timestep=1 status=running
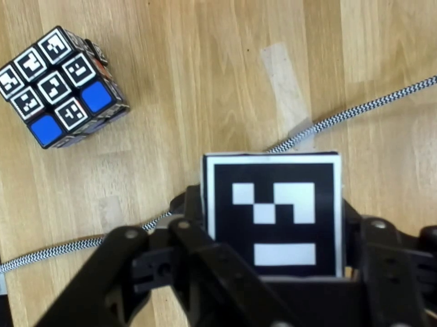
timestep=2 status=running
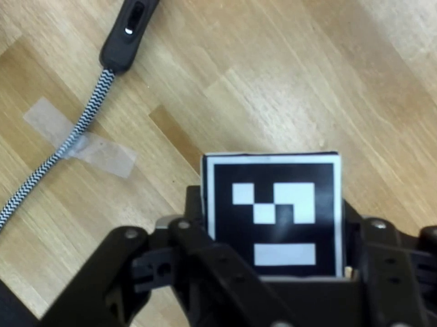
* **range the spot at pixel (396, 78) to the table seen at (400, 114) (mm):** 22
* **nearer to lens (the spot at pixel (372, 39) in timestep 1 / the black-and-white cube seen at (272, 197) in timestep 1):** black-and-white cube seen at (272, 197) in timestep 1
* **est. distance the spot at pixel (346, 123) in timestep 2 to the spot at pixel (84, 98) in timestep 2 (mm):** 160
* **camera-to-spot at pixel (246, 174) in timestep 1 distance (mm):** 136
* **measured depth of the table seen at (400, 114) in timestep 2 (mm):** 211
